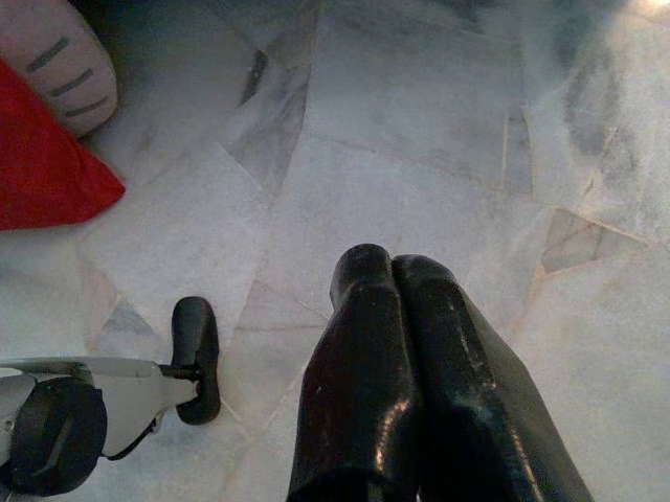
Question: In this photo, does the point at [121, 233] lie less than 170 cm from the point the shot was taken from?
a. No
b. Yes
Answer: b

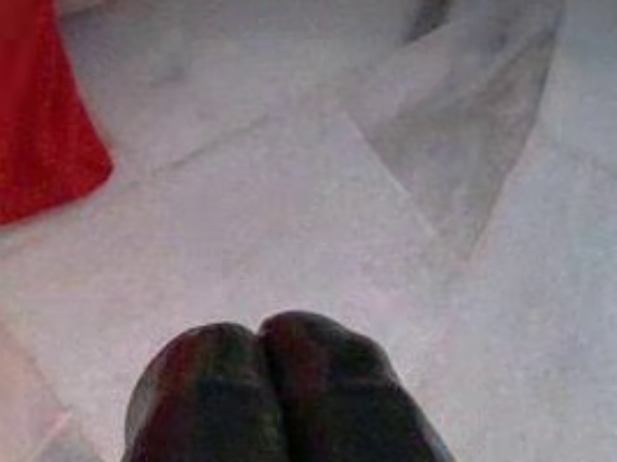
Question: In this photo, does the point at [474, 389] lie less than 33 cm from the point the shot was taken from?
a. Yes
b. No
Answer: b

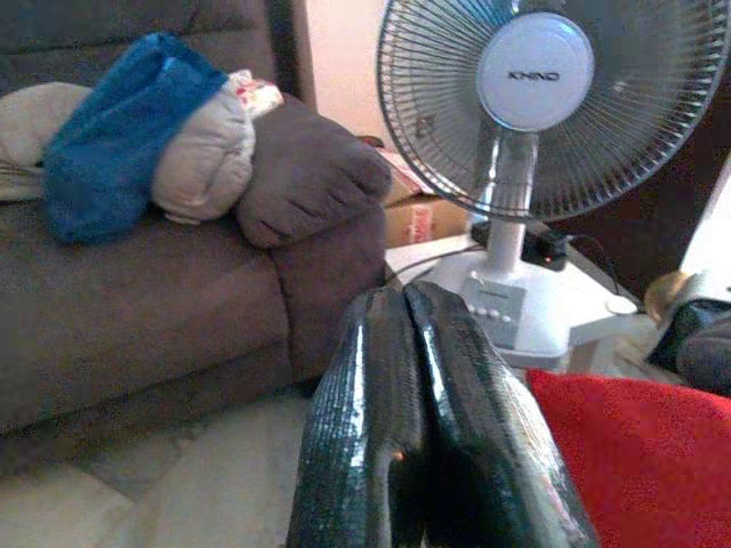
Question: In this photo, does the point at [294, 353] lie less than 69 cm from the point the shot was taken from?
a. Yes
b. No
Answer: b

